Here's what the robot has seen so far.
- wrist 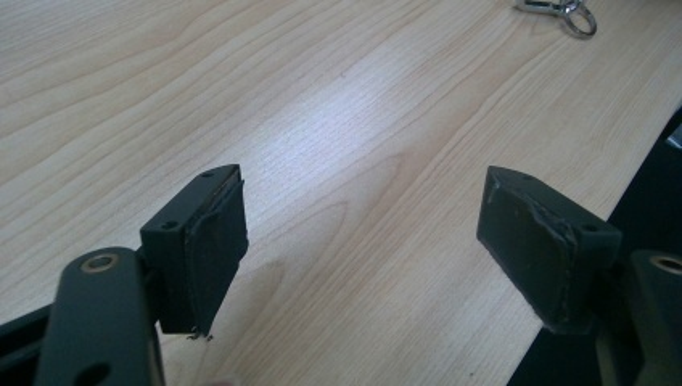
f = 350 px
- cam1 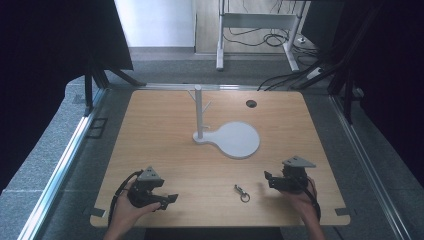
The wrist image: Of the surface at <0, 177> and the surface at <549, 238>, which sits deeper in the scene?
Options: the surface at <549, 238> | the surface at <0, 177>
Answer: the surface at <0, 177>
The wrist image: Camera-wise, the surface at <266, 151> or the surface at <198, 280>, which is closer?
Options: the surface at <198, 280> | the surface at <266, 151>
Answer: the surface at <198, 280>
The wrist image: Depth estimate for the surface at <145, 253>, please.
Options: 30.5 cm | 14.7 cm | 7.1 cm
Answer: 7.1 cm
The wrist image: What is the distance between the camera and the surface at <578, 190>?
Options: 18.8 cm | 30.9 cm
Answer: 18.8 cm
